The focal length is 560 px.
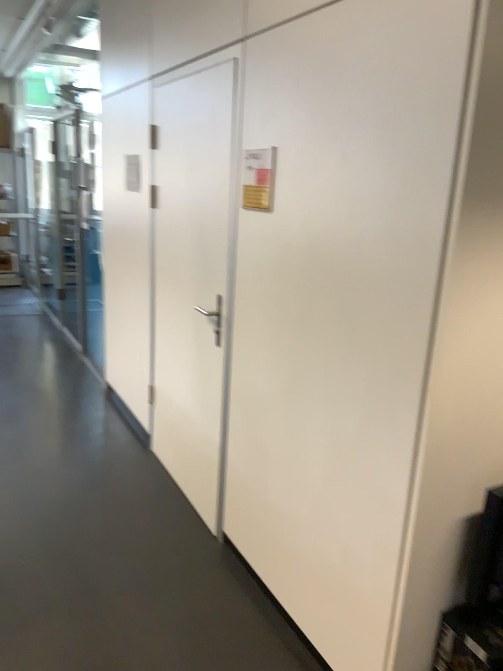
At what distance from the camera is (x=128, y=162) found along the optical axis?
368cm

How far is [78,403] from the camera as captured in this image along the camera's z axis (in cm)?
397

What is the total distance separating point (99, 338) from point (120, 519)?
1.72 m

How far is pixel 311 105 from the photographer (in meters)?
1.72

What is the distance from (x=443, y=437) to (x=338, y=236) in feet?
2.08

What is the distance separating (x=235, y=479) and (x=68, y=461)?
1247 mm

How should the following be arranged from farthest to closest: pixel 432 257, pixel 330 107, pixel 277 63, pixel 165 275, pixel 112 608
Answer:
pixel 165 275, pixel 112 608, pixel 277 63, pixel 330 107, pixel 432 257

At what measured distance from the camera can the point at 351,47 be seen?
4.92ft

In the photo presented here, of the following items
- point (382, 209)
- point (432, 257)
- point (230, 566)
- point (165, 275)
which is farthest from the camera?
point (165, 275)

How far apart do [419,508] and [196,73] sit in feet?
6.55

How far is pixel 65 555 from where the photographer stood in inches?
94.3

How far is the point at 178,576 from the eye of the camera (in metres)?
2.31

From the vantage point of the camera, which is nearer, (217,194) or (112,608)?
(112,608)

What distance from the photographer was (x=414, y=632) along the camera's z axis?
5.51 ft

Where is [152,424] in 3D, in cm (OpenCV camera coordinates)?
(-60, 58, 339)

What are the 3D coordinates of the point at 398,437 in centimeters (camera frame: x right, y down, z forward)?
(39, 29, 148)

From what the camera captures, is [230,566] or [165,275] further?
[165,275]

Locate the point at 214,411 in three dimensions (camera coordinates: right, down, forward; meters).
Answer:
(-0.16, 0.37, 2.50)

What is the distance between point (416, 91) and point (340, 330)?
2.19ft

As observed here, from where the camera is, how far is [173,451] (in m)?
3.03

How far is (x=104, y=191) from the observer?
3.65 metres

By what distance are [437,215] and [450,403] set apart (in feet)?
1.60

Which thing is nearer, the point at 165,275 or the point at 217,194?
the point at 217,194
